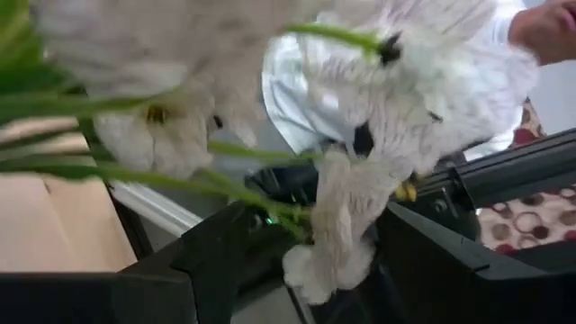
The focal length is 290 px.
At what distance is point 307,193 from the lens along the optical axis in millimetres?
486

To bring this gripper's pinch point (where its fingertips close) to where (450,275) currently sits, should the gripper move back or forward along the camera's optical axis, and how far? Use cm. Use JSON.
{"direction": "back", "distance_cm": 4.4}

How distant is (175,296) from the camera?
0.050 metres

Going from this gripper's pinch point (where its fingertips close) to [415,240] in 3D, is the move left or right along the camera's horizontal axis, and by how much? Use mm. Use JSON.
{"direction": "right", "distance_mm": 24}

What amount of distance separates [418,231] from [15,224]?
300 mm

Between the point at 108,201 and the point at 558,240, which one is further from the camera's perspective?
the point at 558,240

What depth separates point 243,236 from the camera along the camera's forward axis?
94 mm

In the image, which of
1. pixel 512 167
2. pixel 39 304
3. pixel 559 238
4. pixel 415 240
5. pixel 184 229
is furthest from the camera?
pixel 559 238

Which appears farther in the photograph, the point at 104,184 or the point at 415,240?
the point at 104,184

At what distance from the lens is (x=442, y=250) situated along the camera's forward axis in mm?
68

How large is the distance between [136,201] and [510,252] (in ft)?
6.921

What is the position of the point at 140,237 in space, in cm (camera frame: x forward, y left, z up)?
(32.1, 16.5, -8.0)

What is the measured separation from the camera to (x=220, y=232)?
76 millimetres

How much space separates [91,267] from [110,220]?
49 millimetres

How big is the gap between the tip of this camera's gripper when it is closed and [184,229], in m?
0.214

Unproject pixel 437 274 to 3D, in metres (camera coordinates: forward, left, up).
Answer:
(0.070, -0.036, -0.027)

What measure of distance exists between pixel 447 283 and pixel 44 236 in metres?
0.305

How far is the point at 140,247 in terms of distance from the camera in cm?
31.6

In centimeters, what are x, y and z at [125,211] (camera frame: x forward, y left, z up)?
(31.6, 17.9, -5.1)

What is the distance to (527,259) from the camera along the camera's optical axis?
1686 millimetres

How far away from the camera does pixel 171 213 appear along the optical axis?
0.957ft

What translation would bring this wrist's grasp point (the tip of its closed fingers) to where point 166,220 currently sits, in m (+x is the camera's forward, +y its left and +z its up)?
(0.182, 0.134, -0.037)

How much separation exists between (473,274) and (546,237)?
2188 millimetres

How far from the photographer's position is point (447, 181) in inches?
7.04

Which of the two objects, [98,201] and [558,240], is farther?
[558,240]

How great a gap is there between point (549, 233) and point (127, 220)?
7.100 ft

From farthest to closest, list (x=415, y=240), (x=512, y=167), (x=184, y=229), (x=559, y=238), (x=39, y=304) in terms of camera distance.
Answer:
(x=559, y=238) > (x=184, y=229) > (x=512, y=167) > (x=415, y=240) > (x=39, y=304)
